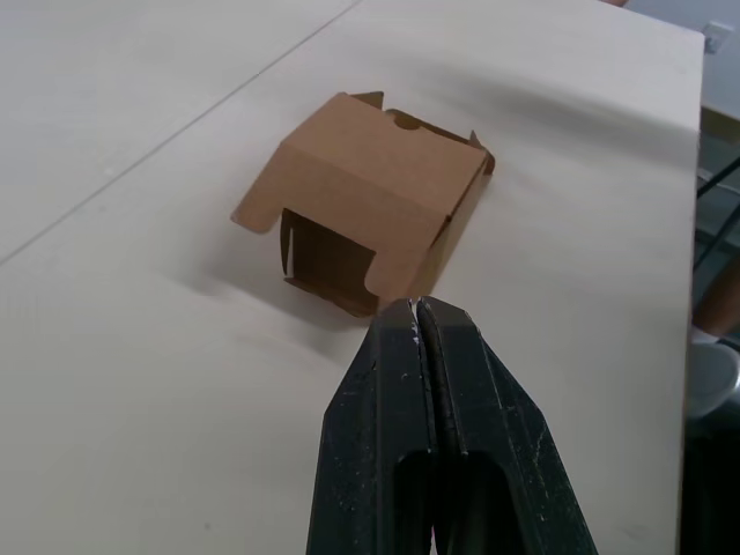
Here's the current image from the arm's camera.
Q: Which lies at the greater depth: the spot at [676, 126] or the spot at [198, 295]? Answer in a sentence.
A: In this photo, of the spot at [676, 126] and the spot at [198, 295], the more distant one is the spot at [676, 126].
Q: Ranking the spot at [687, 126] and the lid panel at [303, 174] by distance from the camera, which comes out farther? Answer in a sentence.
A: Of the spot at [687, 126] and the lid panel at [303, 174], the one farther from the camera is the spot at [687, 126].
Q: Estimate the camera's range to the spot at [333, 306]. Report lengths in millimetres. Answer in a sentence.
A: The spot at [333, 306] has a depth from the camera of 253 mm.
Q: The spot at [437, 409] is how far from the camera (millimetres)? Answer in a sentence.
A: Looking through the camera, the spot at [437, 409] is about 63 mm away.
Q: Tell me how far into the scene the spot at [433, 342] sits, measured from the camera. Report lengths in millimetres. Answer in a sentence.
A: The camera sees the spot at [433, 342] at a depth of 73 mm.
Q: How far does the spot at [430, 370] sit from the lid panel at [303, 174] (millimetres)? Answer in a sentence.
A: The distance from the lid panel at [303, 174] to the spot at [430, 370] is 179 mm.
